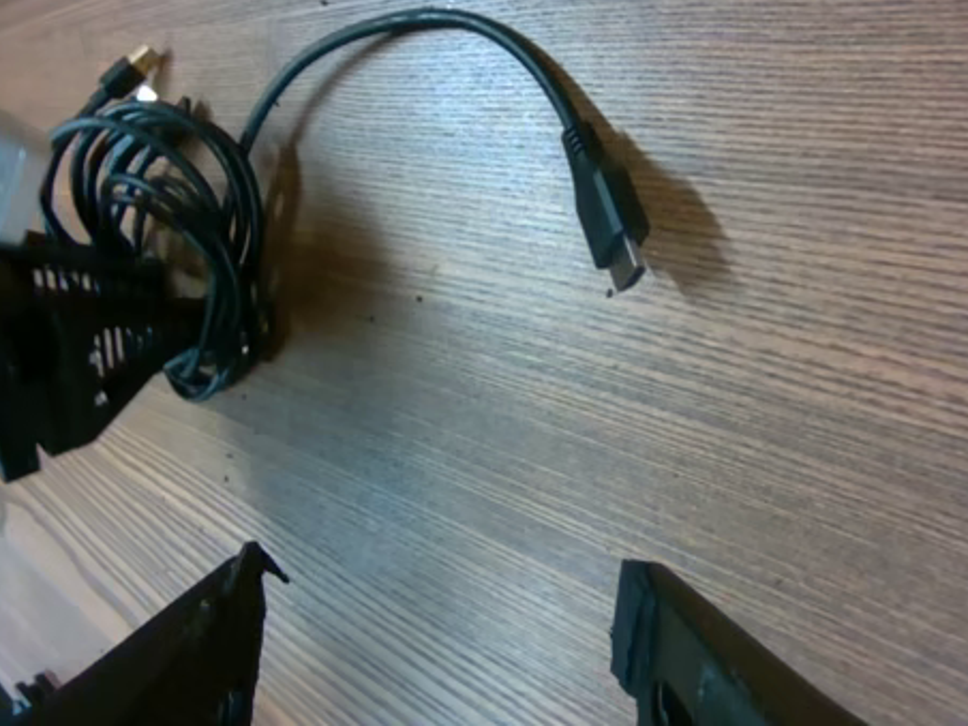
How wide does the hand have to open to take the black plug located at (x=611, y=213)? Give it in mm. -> I'd estimate 17 mm.
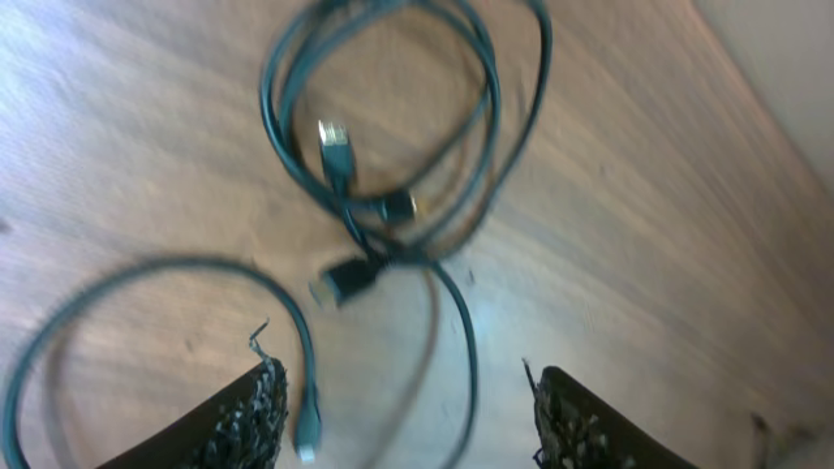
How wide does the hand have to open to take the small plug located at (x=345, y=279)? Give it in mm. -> I'd estimate 21 mm.
